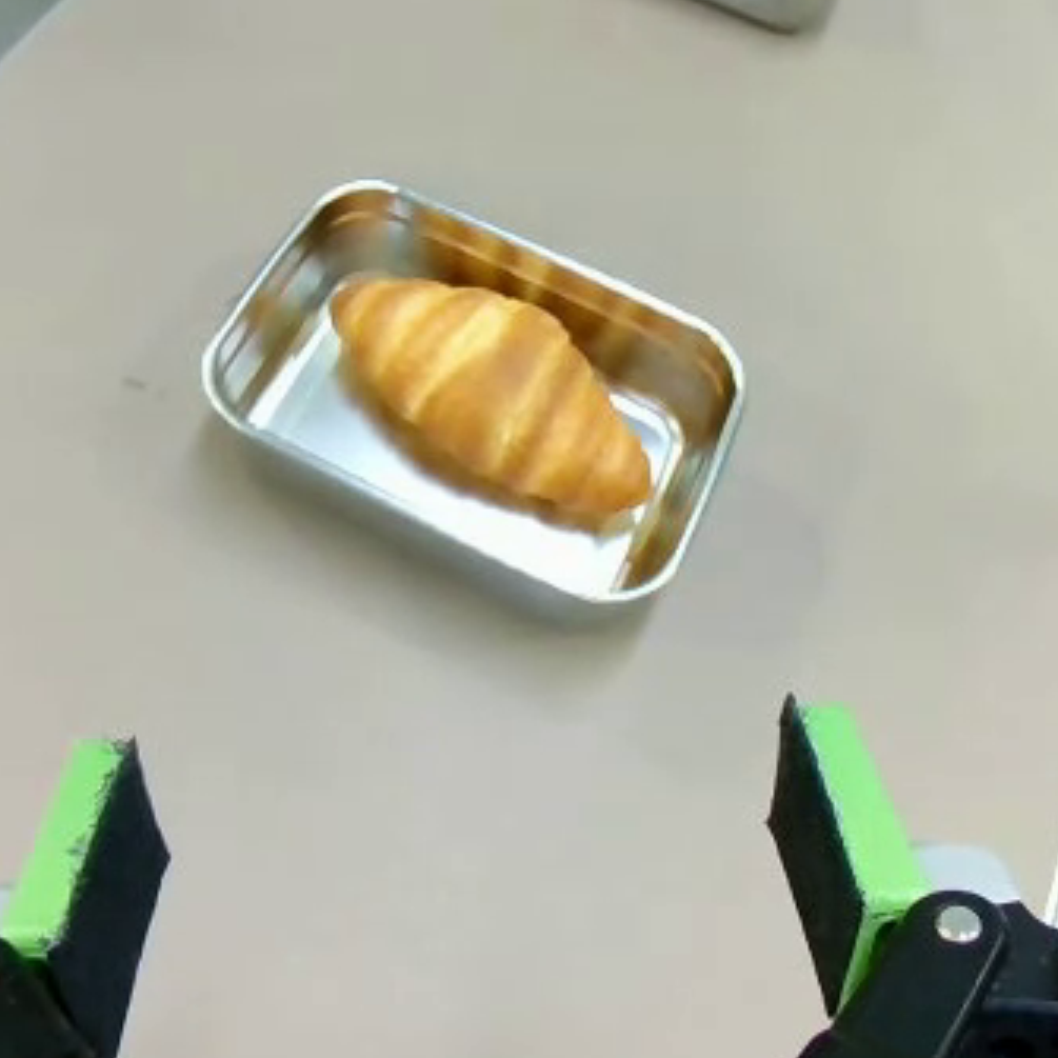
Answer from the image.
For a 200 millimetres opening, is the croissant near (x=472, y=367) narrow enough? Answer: yes
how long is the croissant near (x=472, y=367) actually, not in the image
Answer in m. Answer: 0.143
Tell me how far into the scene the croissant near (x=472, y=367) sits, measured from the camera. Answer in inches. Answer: 17.2
